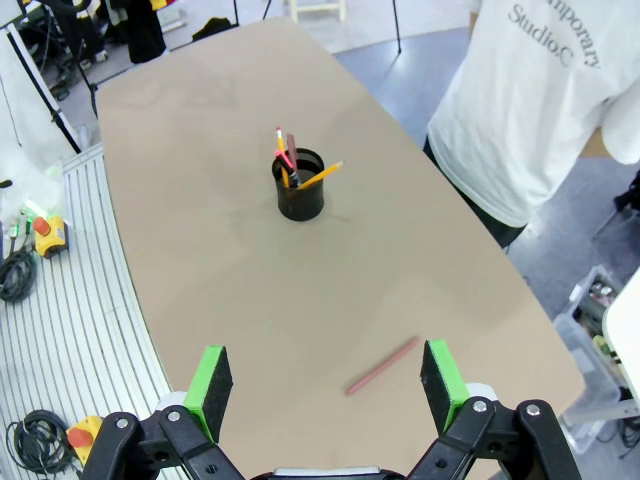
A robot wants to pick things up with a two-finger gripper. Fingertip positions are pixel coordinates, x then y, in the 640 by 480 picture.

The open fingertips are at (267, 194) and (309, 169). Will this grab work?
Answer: Yes

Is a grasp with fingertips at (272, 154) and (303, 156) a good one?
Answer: Yes

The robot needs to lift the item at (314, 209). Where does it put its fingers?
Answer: [[268, 179], [303, 174]]

